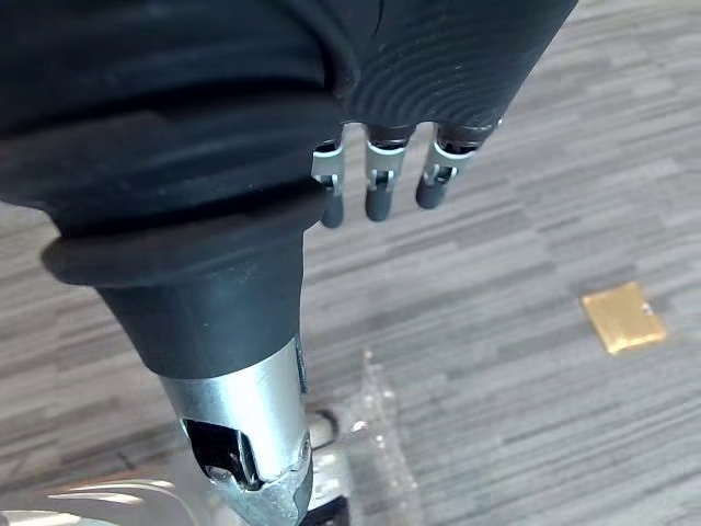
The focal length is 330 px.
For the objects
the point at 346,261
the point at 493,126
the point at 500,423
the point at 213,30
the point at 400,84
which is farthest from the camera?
the point at 346,261

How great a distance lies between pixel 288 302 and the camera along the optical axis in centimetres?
7.6

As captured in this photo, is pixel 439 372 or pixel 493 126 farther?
pixel 439 372

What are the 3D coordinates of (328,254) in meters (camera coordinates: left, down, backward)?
(0.025, -0.040, -0.643)

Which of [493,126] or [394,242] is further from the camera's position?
[394,242]

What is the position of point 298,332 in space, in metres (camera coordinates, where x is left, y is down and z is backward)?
(0.012, 0.016, -0.091)

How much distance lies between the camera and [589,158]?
64.4 cm

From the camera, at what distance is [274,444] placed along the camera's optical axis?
0.318 feet

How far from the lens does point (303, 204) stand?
2.41 inches

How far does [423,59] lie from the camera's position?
6.5 cm

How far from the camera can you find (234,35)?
0.139 feet

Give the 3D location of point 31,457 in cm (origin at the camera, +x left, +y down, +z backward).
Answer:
(53.8, 31.8, -55.9)

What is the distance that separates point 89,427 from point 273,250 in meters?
0.714

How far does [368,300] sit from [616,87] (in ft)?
2.332

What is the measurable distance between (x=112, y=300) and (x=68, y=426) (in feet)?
2.352

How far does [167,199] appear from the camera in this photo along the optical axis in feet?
0.167

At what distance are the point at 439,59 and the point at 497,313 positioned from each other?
571 mm

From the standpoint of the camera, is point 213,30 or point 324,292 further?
point 324,292

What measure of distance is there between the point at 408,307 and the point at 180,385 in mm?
529

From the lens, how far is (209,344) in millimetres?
71

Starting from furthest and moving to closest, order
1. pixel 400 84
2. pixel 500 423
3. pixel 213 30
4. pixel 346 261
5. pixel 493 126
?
pixel 346 261 > pixel 500 423 > pixel 493 126 > pixel 400 84 > pixel 213 30

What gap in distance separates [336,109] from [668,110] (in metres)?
0.961

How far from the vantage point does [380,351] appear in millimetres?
559
